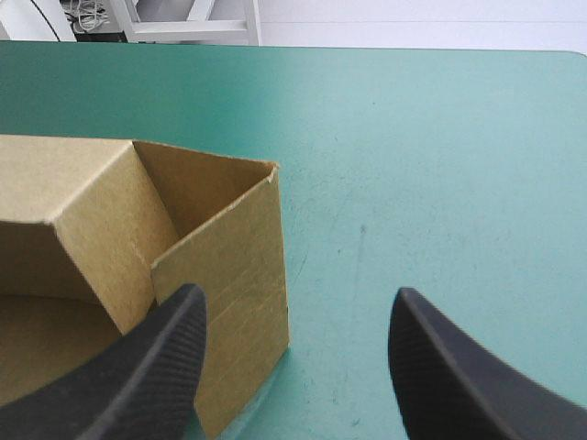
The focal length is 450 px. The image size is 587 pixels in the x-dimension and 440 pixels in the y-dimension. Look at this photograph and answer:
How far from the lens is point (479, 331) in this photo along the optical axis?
0.396 m

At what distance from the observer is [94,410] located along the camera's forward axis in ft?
0.214

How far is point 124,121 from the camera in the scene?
617mm

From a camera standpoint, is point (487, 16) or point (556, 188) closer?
point (556, 188)

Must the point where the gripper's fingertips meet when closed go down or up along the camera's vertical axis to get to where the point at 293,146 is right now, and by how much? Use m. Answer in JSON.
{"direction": "up", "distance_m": 0.098}

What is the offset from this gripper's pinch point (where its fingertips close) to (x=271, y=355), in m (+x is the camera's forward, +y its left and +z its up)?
(0.248, 0.019, -0.095)

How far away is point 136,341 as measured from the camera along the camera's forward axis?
8.8cm

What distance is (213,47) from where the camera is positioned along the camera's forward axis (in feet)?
2.409

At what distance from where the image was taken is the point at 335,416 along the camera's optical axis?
356mm

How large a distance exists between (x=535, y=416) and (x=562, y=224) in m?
0.469

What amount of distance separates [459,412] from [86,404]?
0.194 feet

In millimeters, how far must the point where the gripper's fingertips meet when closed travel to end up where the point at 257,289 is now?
192

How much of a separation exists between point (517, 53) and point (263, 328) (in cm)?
58.4

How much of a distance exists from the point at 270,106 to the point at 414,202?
24.4 centimetres

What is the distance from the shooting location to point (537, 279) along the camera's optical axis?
0.427m

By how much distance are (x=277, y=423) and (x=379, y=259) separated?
0.178m

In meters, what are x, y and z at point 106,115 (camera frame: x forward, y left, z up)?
(0.628, 0.255, 0.116)

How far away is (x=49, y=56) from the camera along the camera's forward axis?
737mm

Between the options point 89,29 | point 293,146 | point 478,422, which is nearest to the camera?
point 478,422

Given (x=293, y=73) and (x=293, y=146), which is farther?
(x=293, y=73)

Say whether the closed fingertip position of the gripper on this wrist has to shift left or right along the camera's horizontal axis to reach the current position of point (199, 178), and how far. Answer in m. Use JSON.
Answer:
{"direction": "left", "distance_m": 0.067}

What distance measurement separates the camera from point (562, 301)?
41.1cm

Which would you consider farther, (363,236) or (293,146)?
(293,146)

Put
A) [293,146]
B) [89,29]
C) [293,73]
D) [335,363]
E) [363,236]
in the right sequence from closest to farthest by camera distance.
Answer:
[335,363] < [363,236] < [293,146] < [293,73] < [89,29]

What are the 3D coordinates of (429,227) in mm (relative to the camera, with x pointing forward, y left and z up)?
(472, -143, -30)

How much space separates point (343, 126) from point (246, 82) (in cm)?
17.2

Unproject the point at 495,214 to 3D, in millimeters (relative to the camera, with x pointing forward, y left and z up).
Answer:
(479, -214, -17)
